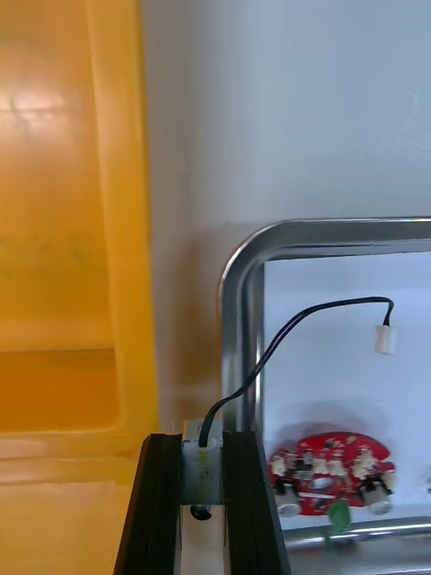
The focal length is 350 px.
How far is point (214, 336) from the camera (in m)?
0.22
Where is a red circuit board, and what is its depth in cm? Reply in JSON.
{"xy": [318, 472], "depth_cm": 23.0}
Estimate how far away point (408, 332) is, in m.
0.22
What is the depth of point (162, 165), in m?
0.19
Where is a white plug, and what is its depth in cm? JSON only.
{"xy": [386, 338], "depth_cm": 22.3}
